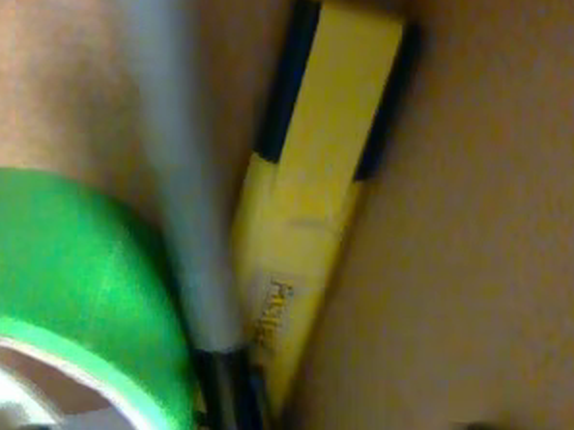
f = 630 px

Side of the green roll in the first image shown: left.
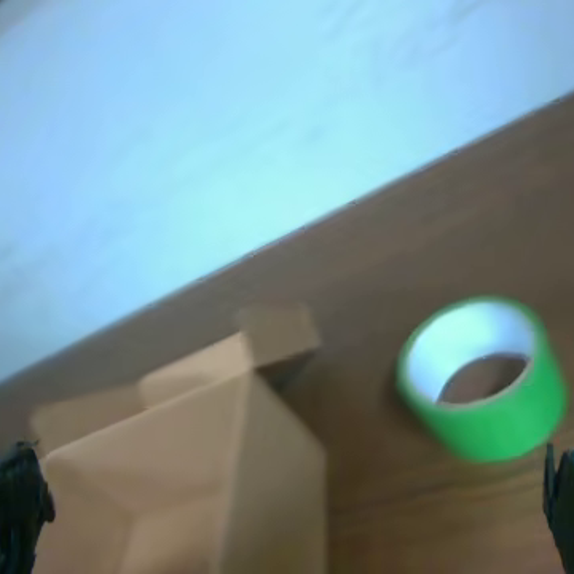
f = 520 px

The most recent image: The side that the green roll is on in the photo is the right.
